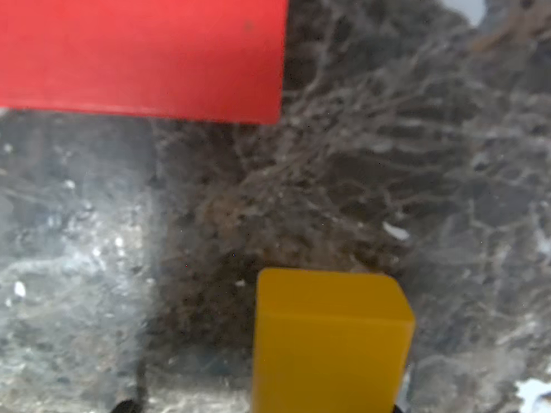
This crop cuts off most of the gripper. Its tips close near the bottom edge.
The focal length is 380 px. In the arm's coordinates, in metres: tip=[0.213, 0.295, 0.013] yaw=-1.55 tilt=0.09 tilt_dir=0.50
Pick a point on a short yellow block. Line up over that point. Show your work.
Short yellow block: at (326, 364)
Going straight down, the gripper lands at: (255, 411)
Error right in the picture: about 0.014 m
Error up in the picture: about 0.029 m
Picture right, in the arm's axes = (cos(yaw), sin(yaw)) = (cos(-1.55), sin(-1.55)) = (0.021, -1.000)
Picture up, in the arm's axes = (-sin(yaw), cos(yaw)) = (1.000, 0.021)
Move = error right * picture right + error up * picture up = 0.014 * (0.021, -1.000) + 0.029 * (1.000, 0.021) = (0.029, -0.013) m
Target = tip + move = (0.213, 0.295) + (0.029, -0.013) = (0.242, 0.282) m
Length of the move = sqrt(0.029^2 + (-0.013)^2) = 0.032 m
Already lined up (within 0.02 m)? 0.032 >= 0.02, so no
